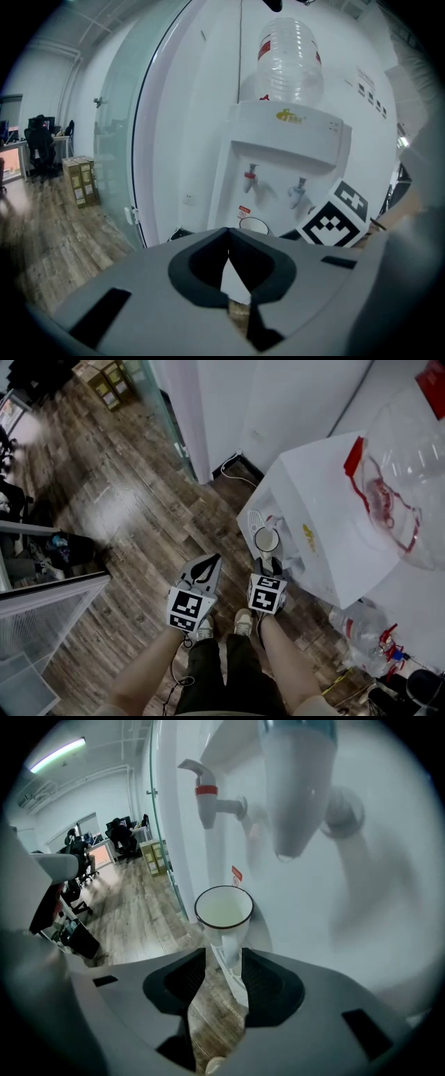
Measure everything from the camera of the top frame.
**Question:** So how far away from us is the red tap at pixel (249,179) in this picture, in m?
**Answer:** 0.226

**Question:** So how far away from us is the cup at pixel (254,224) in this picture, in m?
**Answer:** 0.280

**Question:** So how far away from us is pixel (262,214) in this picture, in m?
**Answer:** 0.276

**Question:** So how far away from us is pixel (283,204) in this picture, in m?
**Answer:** 0.246

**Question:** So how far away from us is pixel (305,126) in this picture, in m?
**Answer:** 0.171

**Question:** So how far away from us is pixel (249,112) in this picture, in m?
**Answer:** 0.216

